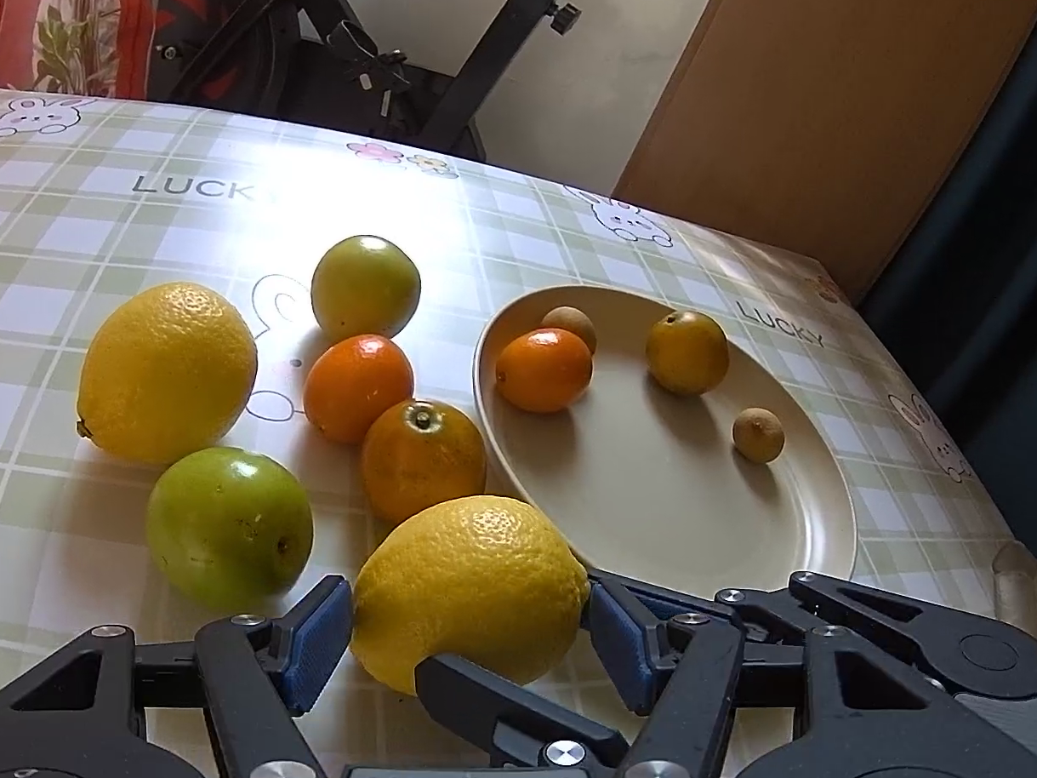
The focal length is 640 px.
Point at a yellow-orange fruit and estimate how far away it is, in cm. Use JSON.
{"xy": [687, 352], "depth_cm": 29.7}
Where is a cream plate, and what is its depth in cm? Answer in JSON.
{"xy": [653, 521], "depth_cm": 25.2}
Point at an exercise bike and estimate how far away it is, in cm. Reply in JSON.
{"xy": [494, 55], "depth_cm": 87.1}
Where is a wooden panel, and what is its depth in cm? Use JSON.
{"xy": [866, 78], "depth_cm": 47.5}
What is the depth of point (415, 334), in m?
0.29
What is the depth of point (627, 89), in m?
1.16
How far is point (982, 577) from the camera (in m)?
0.32
